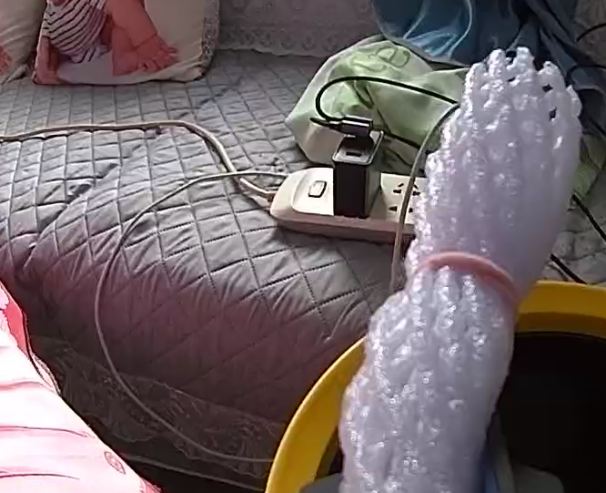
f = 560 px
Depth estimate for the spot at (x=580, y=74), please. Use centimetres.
55.5
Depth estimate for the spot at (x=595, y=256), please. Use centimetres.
45.3
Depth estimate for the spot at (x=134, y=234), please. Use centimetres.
51.9
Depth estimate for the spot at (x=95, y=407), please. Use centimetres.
57.2
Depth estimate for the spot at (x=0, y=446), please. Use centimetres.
22.5
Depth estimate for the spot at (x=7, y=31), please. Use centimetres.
96.9
